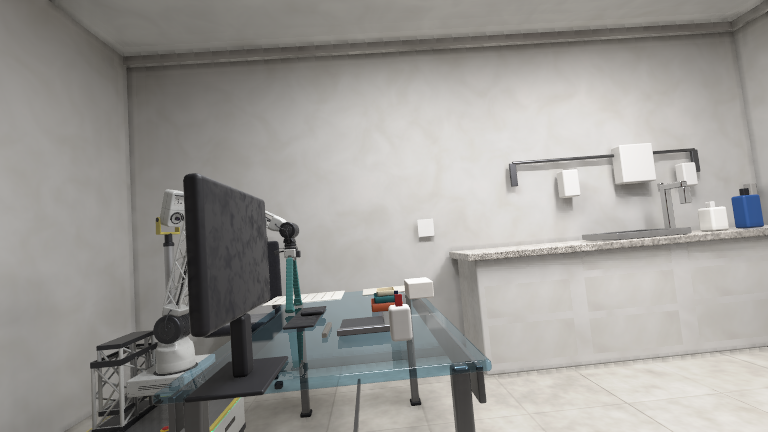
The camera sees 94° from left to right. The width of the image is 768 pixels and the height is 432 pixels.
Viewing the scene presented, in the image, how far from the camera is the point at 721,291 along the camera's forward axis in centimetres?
287.1

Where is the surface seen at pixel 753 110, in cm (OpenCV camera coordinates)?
(362.7, -103.6, 353.7)

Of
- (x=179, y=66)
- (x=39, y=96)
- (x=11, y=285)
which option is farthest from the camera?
(x=179, y=66)

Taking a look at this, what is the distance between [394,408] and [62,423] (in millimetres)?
2223

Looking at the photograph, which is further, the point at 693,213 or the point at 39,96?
the point at 693,213

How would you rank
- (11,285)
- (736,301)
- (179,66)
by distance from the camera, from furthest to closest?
(179,66)
(736,301)
(11,285)

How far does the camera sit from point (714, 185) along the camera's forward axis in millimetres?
3543

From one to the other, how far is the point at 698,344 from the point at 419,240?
2.342 metres

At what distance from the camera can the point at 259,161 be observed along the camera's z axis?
3.374 m

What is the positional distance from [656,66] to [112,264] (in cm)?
537.3

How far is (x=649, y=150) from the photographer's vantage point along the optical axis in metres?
3.374

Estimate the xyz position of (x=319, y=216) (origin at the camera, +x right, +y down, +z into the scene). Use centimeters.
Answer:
(-60.1, 0.5, 336.0)

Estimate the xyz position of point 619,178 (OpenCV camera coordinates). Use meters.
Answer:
(2.222, -0.354, 3.400)

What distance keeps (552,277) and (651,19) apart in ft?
9.091

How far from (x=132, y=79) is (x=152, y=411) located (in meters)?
2.959

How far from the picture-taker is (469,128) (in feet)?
11.425

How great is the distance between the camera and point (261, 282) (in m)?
1.103

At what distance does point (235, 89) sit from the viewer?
11.204 feet

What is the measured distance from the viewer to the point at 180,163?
3342 millimetres

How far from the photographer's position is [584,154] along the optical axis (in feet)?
11.519

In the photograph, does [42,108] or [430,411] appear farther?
[42,108]

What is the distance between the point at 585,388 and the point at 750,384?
38.39 inches

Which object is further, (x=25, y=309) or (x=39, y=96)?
(x=39, y=96)
